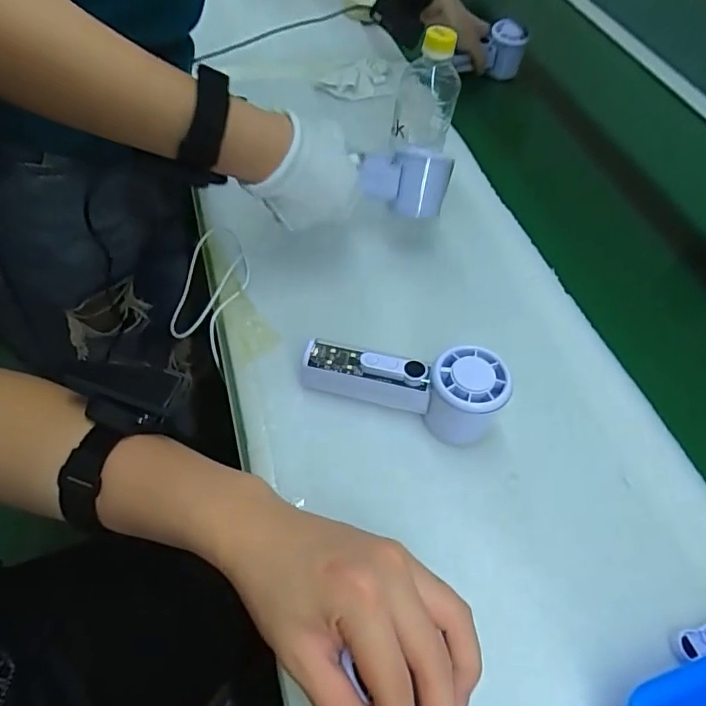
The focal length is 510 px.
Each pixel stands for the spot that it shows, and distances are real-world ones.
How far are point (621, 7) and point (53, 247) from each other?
1237mm

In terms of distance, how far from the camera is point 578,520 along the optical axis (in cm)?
37.7

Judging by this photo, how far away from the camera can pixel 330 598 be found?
0.240 metres

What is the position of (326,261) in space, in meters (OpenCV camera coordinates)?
(-0.026, -0.089, 0.506)

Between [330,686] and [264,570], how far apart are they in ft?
0.203

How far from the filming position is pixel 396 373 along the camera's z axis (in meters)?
0.379

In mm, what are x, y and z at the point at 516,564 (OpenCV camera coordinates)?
(113, 147, 352)

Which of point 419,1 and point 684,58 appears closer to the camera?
point 419,1

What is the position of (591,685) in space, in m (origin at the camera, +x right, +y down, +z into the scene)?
(0.149, 0.208, 0.315)

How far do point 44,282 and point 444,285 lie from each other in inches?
16.16

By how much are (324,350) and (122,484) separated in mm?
166

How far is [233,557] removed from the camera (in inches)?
10.51

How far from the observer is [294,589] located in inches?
9.77

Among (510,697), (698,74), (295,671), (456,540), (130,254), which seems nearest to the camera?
(295,671)

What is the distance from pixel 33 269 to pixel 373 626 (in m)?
0.477

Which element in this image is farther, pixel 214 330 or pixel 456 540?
pixel 214 330

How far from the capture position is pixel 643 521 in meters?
0.381

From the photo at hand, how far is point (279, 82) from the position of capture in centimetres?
68.5

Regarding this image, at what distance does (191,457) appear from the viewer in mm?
329

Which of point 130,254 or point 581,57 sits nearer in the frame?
point 130,254

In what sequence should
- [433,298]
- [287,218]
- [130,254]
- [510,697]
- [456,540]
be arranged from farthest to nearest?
[130,254], [433,298], [287,218], [456,540], [510,697]

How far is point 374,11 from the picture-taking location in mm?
654

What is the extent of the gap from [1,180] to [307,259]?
27.5 cm
